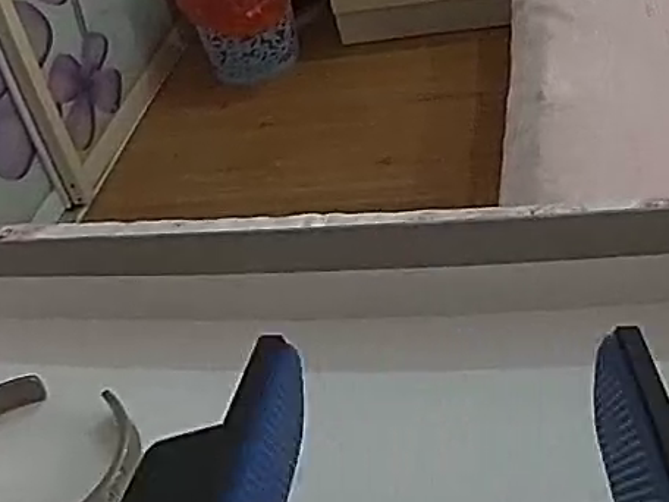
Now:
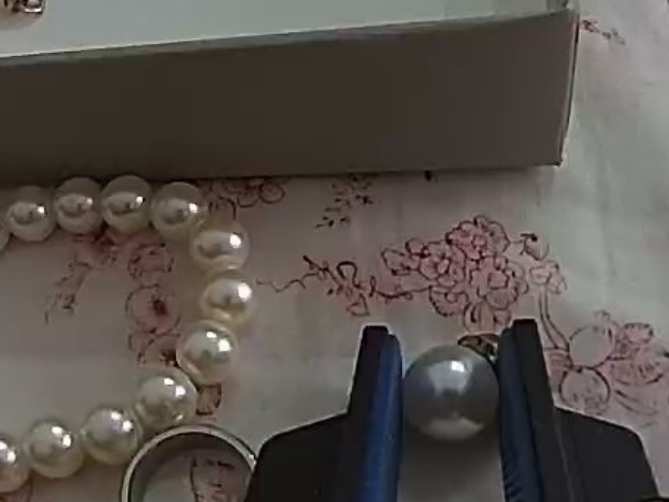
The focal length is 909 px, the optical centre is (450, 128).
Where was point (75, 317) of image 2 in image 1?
out of view
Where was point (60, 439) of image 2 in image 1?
out of view
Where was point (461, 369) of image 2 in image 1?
out of view
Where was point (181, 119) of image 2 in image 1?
out of view
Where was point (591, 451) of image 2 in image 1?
on the gripper
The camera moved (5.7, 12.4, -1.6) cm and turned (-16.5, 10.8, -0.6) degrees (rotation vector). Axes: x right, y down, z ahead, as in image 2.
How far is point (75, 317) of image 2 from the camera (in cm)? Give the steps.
In image 1: out of view, so can't triangulate
Depth: about 13.8 cm
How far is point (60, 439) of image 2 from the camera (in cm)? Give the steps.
In image 1: out of view, so can't triangulate
Depth: about 11.8 cm
